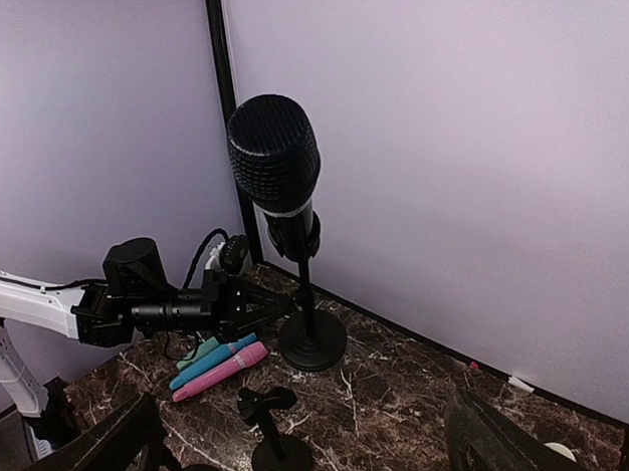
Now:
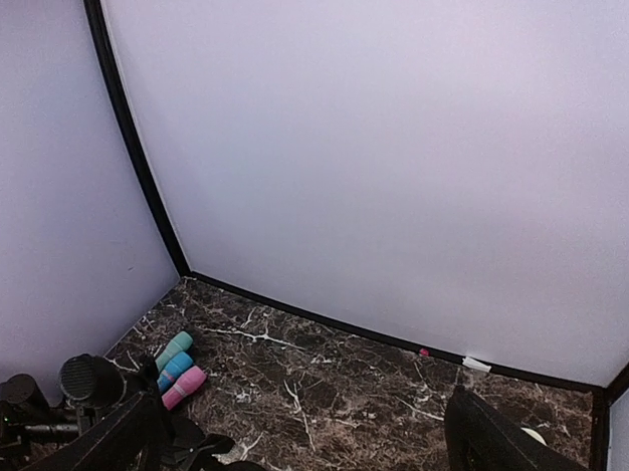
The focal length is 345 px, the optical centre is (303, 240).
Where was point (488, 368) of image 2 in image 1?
[532, 389]
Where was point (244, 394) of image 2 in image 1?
[300, 375]
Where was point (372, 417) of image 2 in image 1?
[417, 414]
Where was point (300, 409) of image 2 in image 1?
[352, 397]
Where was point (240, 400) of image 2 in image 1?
[295, 380]
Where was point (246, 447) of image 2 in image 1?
[293, 423]
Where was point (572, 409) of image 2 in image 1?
[603, 441]
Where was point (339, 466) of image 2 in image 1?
[378, 454]
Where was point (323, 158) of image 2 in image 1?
[413, 165]
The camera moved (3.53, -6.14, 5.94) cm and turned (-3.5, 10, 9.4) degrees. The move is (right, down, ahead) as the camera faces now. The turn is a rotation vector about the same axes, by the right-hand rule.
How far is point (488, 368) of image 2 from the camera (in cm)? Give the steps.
In image 1: (532, 389)
Lens distortion: too large to triangulate
Depth by eye: about 61.1 cm
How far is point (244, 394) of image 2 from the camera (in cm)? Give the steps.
In image 1: (300, 375)
Lens distortion: too large to triangulate
Depth by eye: about 65.4 cm
